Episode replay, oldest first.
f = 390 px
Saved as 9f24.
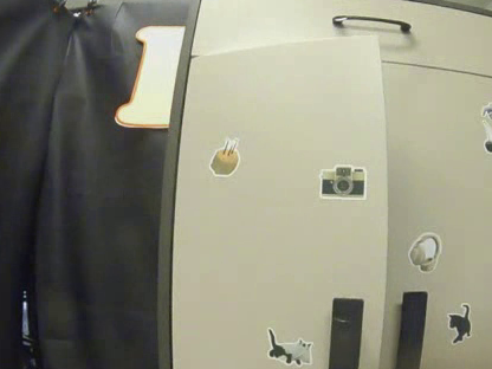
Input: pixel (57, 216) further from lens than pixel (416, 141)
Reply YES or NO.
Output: YES
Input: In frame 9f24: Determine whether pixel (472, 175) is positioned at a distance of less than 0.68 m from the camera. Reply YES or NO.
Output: YES
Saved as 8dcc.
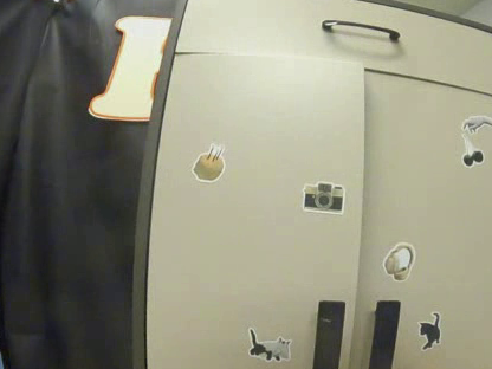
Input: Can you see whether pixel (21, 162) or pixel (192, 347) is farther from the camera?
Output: pixel (21, 162)
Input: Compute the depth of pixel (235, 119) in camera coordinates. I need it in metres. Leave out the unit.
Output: 0.412
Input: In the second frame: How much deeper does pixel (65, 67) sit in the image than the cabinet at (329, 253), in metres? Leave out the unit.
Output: 0.420
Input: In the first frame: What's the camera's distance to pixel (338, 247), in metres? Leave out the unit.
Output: 0.339
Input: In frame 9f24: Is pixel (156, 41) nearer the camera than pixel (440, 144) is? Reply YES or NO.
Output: NO
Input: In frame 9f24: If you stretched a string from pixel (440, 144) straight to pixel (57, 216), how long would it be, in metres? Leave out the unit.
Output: 0.754
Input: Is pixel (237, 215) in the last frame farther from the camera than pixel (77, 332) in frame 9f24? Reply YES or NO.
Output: NO
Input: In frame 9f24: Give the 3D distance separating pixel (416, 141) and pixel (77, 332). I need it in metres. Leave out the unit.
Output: 0.791
